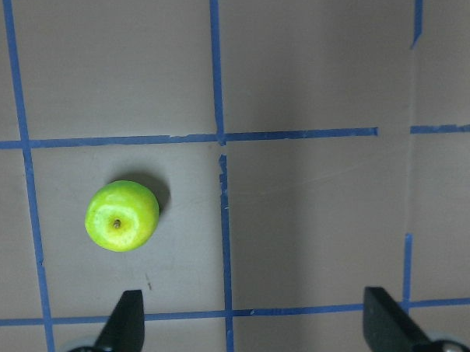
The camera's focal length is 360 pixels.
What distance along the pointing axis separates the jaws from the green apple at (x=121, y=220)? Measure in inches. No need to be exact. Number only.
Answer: 9
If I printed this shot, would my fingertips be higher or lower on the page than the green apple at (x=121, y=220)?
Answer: lower
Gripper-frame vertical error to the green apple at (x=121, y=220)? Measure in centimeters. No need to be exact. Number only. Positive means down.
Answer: 3
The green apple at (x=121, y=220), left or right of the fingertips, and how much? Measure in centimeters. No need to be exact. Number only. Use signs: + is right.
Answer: -12
